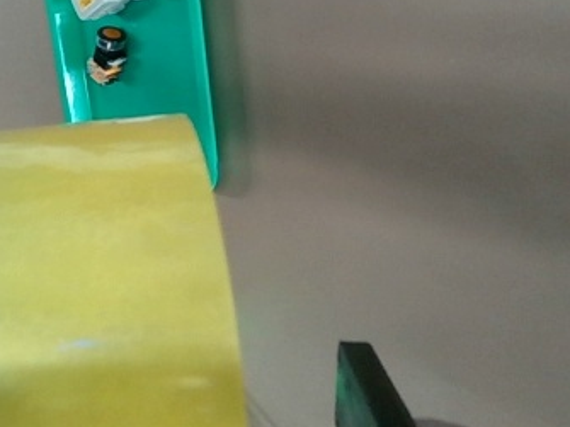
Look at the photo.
1. Please tell me the depth of the tape at (111,404) as seen from the camera. (Unit: cm)
Approximately 11.9 centimetres.
2. how far left-right is the tape at (111,404) relative to the hand
(Unit: cm)
0.4 centimetres left, approximately.
